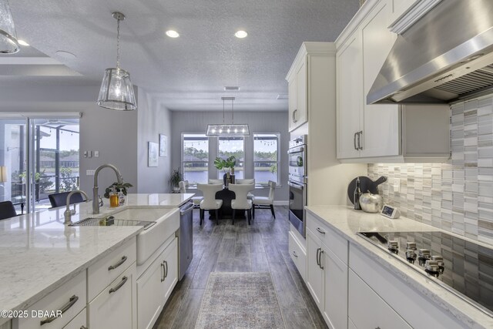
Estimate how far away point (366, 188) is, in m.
2.137
